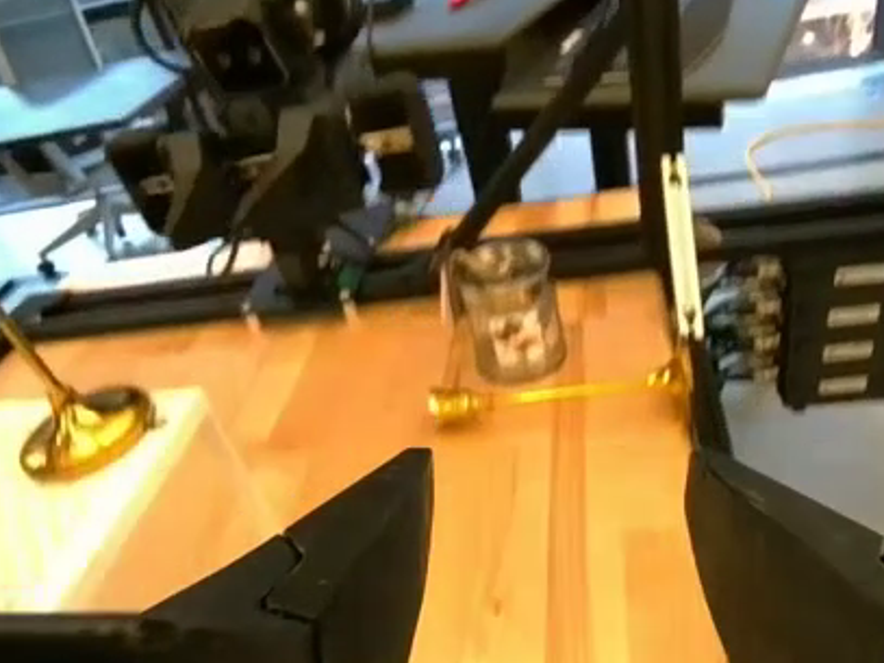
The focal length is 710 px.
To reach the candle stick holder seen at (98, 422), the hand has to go left.
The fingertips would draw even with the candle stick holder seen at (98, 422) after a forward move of 8.7 inches.
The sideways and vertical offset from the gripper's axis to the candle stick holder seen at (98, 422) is 8.2 inches left and 3.7 inches down.
